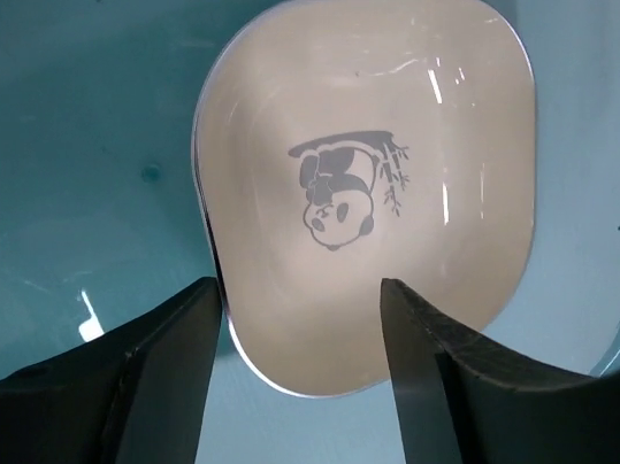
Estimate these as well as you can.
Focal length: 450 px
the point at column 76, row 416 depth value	62 millimetres.
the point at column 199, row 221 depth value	199 millimetres.
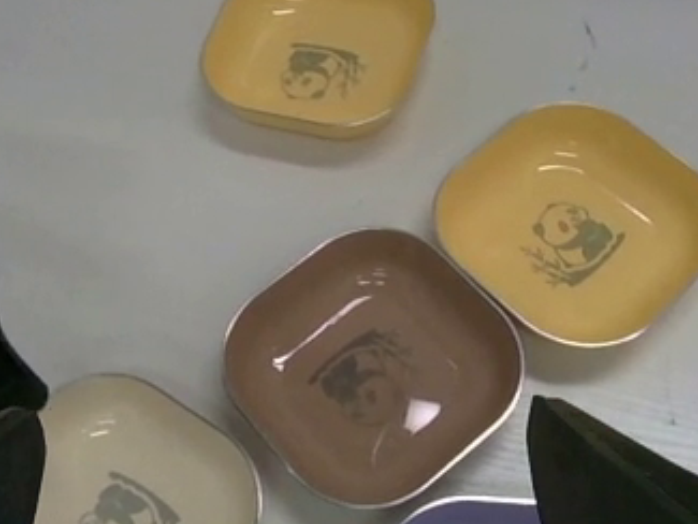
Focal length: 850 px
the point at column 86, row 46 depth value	619 millimetres.
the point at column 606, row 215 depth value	520 millimetres.
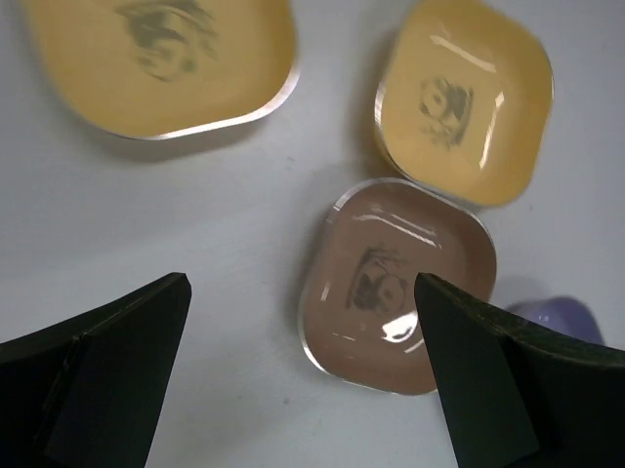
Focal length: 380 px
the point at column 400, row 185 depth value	265 millimetres.
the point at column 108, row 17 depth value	225 millimetres.
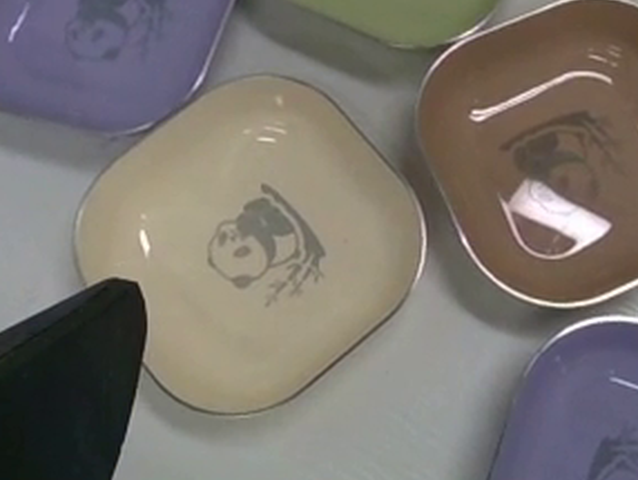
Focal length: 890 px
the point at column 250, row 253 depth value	442 millimetres.
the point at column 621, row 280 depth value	401 millimetres.
